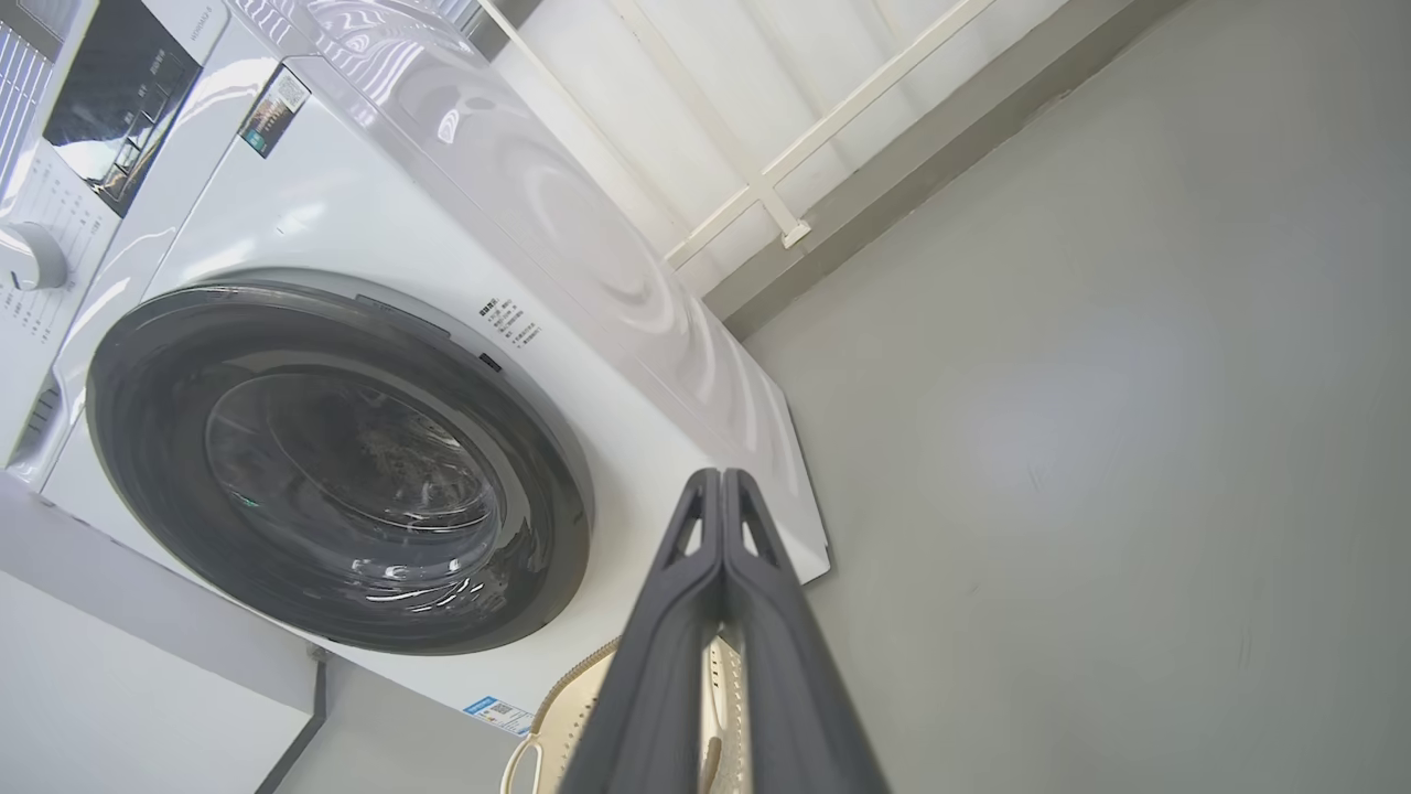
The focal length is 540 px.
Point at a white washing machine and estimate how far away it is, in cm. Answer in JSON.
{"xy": [379, 387], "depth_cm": 44.9}
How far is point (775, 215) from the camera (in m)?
1.157
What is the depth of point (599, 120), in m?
1.097
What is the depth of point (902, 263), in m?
1.015
